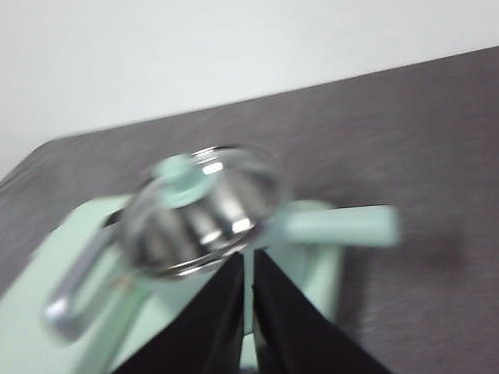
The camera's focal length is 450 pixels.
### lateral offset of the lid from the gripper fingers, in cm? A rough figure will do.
Left by 4 cm

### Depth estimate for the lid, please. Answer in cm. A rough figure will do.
37 cm

